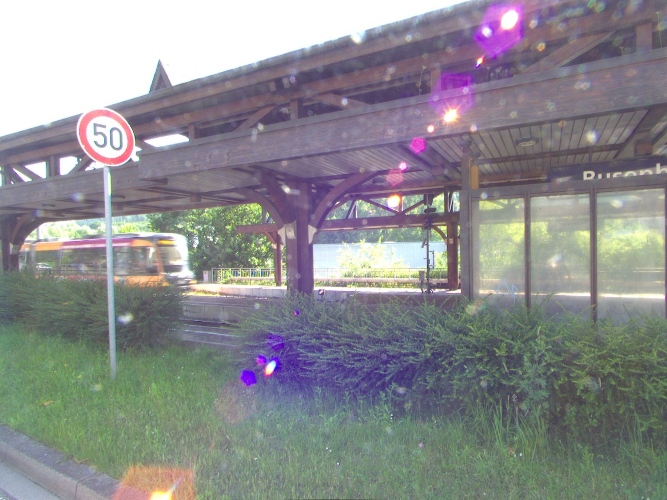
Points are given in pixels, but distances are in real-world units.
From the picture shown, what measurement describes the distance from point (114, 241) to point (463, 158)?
74.0ft

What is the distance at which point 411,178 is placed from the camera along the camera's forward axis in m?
7.14

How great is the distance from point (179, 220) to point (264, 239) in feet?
35.1

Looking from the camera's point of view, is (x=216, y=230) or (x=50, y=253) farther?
(x=216, y=230)

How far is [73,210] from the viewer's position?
10870 millimetres

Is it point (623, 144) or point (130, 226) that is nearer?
point (623, 144)

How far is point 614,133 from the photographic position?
4.47 m

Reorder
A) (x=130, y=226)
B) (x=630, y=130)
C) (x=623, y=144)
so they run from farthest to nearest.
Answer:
1. (x=130, y=226)
2. (x=623, y=144)
3. (x=630, y=130)

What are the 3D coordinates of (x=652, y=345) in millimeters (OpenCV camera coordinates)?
(6991, 2012, 8976)

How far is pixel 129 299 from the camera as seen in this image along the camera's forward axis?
237 inches

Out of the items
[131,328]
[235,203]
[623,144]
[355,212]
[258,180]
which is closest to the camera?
[623,144]

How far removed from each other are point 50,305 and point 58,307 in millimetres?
313

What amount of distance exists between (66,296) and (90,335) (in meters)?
1.17

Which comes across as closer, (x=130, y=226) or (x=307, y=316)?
(x=307, y=316)

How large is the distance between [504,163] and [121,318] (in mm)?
5809

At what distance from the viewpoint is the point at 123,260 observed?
74.9 ft

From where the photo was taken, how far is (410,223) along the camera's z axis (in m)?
18.8

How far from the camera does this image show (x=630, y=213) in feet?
12.8

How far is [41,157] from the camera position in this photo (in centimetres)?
1071

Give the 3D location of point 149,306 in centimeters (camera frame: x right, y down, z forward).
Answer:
(-265, 79, 589)

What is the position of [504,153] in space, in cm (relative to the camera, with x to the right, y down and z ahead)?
(220, -120, 530)

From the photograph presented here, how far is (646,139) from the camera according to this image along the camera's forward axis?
4.83m

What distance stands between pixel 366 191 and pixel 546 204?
4223mm
